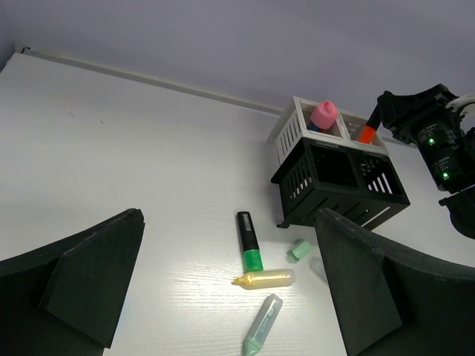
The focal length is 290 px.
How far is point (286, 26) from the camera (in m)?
0.580
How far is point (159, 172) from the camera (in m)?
0.500
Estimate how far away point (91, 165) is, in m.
0.464
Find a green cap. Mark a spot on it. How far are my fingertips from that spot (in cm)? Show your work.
Where the fingertips would meet: pixel (228, 213), depth ~ 14.9 cm
Green cap: pixel (253, 261), depth ~ 45.1 cm
Forward = object depth - fingertip depth = 45.1 - 14.9 = 30.2 cm
Right of the fingertips ~ 2.7 cm
Down from the fingertips ~ 10.7 cm
Total distance = sqrt(forward**2 + right**2 + down**2) = sqrt(30.2**2 + 2.7**2 + 10.7**2) = 32.2 cm
